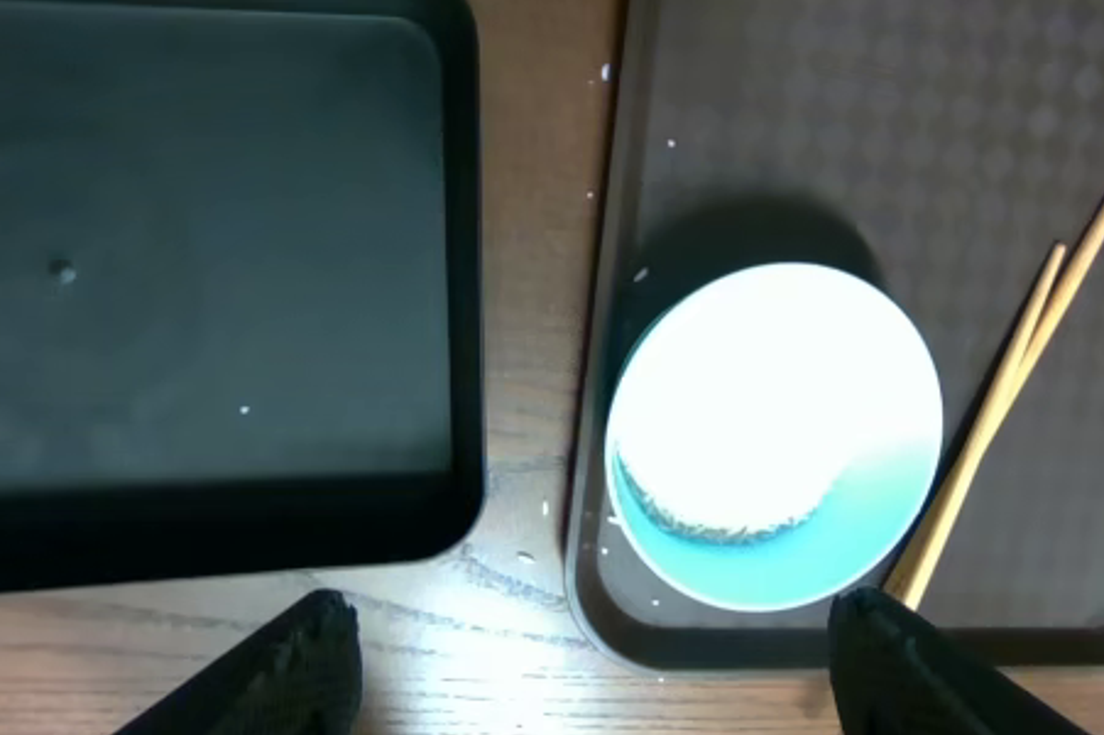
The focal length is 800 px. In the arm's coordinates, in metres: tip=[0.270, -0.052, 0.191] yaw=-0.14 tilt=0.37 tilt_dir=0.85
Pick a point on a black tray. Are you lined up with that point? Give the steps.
Black tray: at (138, 131)
Where the gripper would land: (473, 370)
Gap right in the picture ~ -0.105 m
Gap up in the picture ~ 0.078 m
Picture right, in the arm's axes = (cos(yaw), sin(yaw)) = (cos(-0.14), sin(-0.14)) = (0.990, -0.140)
Picture up, in the arm's axes = (-sin(yaw), cos(yaw)) = (0.140, 0.990)
Move = gap right * picture right + gap up * picture up = -0.105 * (0.990, -0.140) + 0.078 * (0.140, 0.990) = (-0.093, 0.092) m
Target = tip + move = (0.270, -0.052) + (-0.093, 0.092) = (0.177, 0.040) m
Length of the move = sqrt((-0.093)**2 + 0.092**2) = 0.131 m
Lined up (within 0.02 m)? 0.131 >= 0.02, so no
